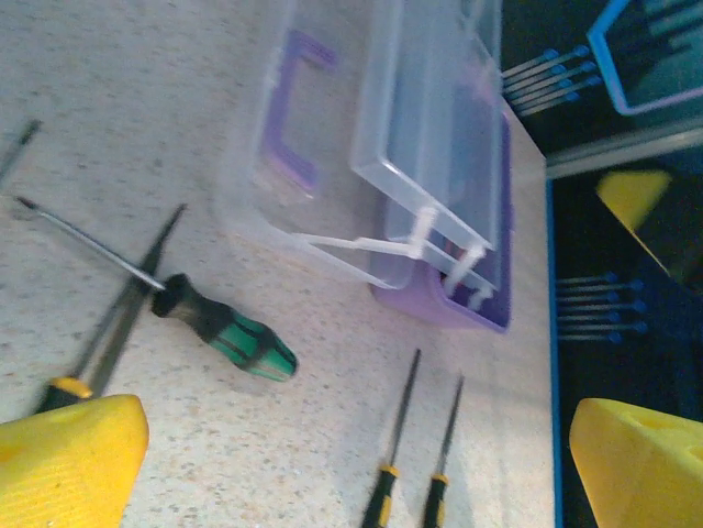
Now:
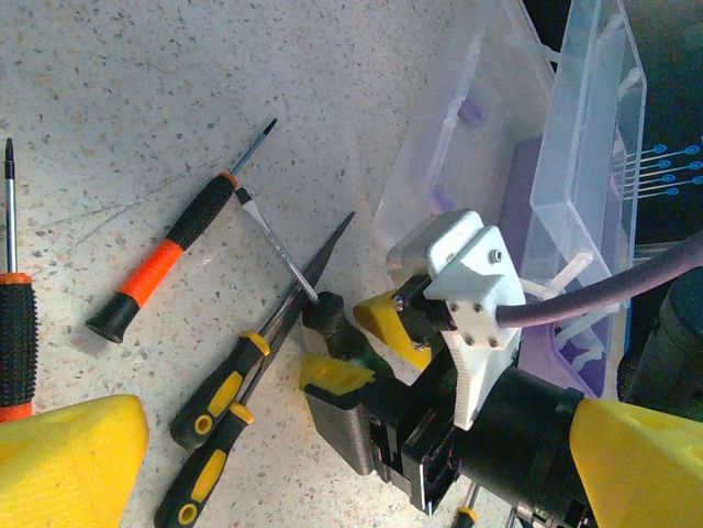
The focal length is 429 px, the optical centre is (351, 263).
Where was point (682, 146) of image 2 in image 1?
[568, 48]
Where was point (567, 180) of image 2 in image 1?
[382, 136]
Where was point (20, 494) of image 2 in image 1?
on the gripper
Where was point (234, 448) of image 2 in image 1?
hidden
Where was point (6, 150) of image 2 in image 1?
out of view
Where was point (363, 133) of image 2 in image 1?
[178, 110]
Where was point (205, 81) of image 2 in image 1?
out of view
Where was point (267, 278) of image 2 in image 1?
[76, 309]
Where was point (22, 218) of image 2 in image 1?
out of view
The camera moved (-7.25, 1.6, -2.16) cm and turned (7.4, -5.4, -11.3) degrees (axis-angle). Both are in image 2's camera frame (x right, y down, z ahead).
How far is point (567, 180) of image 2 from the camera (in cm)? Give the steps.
In image 1: (382, 136)
Lens distortion: small
Corrected for the turn = (382, 136) rotated by (-7.4, 5.4, 11.3) degrees = (440, 205)
Disparity in x = 440 - 567 = -127 px
Pixels from centre = 440 - 351 = 89 px
Depth = (focal length * move right - pixels from centre * move ahead) / disparity = (429 * (-7.25) - 89 * (-2.16)) / (-127) = (-3110.25 - (-192.24)) / (-127) = -2918.01 / (-127) = 23.0 cm
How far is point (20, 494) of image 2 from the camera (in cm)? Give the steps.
In image 1: it moves with the camera, so can't triangulate
Depth by eye ~ 6.1 cm
